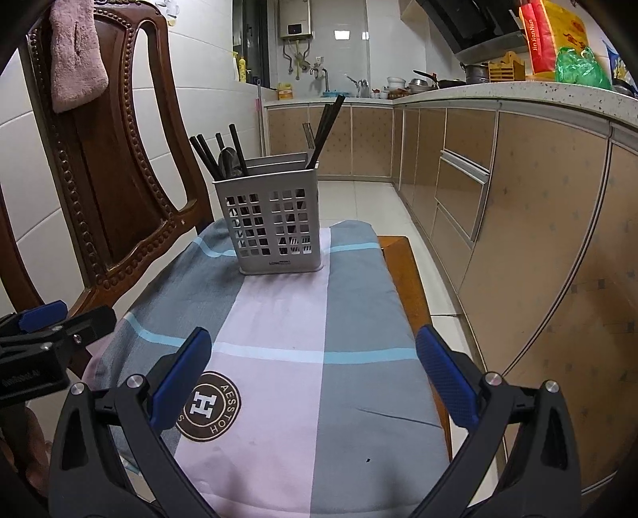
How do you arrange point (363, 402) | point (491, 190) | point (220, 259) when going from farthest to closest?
point (491, 190), point (220, 259), point (363, 402)

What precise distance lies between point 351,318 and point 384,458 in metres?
0.168

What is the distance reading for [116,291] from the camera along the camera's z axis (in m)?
0.241

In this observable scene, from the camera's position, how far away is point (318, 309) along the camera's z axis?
303mm

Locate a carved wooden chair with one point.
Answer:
(104, 179)

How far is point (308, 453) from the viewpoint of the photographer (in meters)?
0.155

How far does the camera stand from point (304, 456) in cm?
15.2

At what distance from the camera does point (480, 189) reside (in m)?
0.608

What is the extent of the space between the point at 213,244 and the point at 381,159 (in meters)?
1.987

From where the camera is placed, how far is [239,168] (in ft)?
1.147

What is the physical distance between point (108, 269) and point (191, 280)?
0.155 meters

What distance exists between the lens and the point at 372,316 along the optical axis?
0.928 ft

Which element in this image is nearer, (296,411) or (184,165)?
(296,411)

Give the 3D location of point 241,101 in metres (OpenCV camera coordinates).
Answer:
(-0.518, -1.089, 1.392)

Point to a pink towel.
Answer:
(76, 56)

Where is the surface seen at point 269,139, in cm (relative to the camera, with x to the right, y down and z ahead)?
(-42.0, -107.7, 200.6)

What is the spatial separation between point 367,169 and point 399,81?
0.899 meters

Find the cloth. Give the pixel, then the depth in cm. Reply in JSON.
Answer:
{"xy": [279, 339], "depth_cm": 26.8}

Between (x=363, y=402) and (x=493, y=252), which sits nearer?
(x=363, y=402)

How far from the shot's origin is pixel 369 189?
6.569 feet
